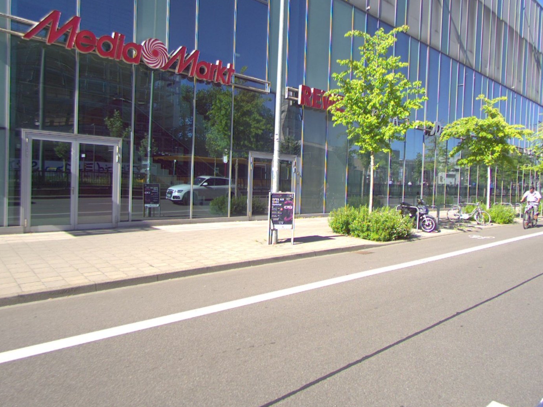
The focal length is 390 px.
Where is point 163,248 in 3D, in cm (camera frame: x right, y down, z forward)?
(-233, 93, 831)

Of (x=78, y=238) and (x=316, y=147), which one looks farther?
(x=316, y=147)

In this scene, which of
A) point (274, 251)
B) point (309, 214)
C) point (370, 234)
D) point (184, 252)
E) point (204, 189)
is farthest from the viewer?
point (204, 189)

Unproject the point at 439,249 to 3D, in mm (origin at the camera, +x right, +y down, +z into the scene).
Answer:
(4244, 1129, 10108)

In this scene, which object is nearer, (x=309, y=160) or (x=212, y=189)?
(x=309, y=160)

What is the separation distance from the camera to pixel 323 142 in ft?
54.1

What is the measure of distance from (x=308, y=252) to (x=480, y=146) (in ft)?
47.1

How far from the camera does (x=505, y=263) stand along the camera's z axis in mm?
8413

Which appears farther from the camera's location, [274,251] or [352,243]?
[352,243]

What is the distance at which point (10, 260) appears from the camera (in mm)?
6560

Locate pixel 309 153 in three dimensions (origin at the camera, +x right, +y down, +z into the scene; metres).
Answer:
(1.57, -1.98, 16.06)

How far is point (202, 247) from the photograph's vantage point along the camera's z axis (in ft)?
28.5

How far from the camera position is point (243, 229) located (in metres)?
11.4

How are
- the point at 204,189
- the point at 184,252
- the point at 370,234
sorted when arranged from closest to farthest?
1. the point at 184,252
2. the point at 370,234
3. the point at 204,189

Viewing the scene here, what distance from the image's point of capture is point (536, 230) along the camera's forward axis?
50.4ft

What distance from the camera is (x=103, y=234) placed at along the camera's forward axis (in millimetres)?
9486

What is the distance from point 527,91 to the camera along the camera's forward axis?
33215 millimetres

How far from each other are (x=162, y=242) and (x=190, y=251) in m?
1.08

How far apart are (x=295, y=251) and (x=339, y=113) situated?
6.53 metres

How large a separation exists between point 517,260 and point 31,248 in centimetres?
1020

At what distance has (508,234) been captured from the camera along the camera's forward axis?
13889 mm

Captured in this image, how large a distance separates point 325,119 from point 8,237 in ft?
40.0

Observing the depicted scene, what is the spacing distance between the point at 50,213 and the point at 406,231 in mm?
13358
